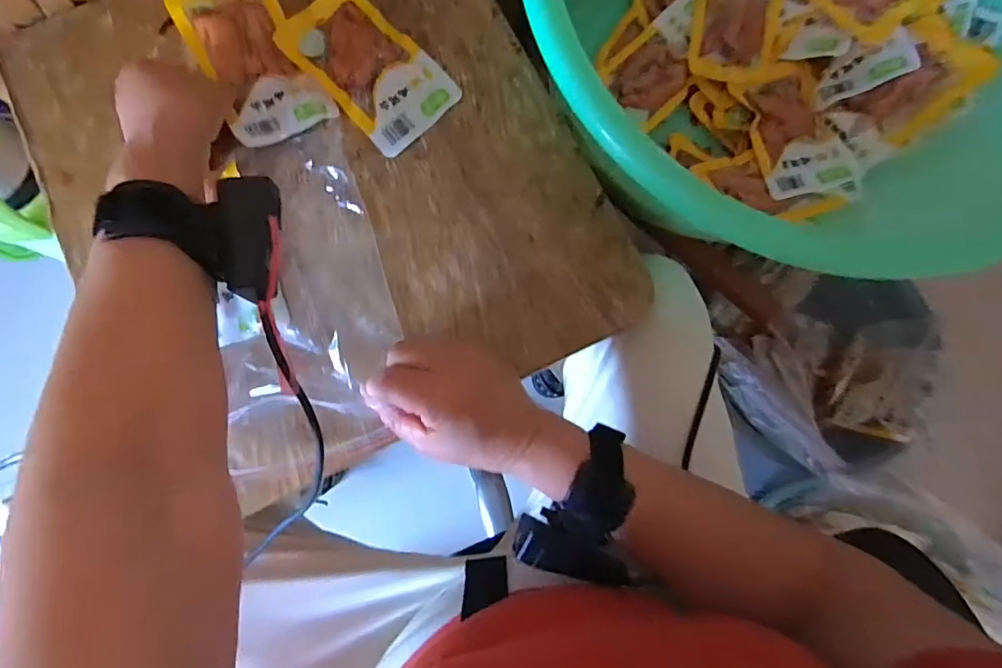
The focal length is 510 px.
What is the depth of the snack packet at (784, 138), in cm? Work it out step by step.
Edges: (776, 77), (822, 196)
Actual size ≈ 12.3 cm
Size in the image = √((822 − 776)² + (196 − 77)²) = 128 px
Distance = focal length × actual size / size in the image = 510 × 12.3 / 128 = 49.0 cm
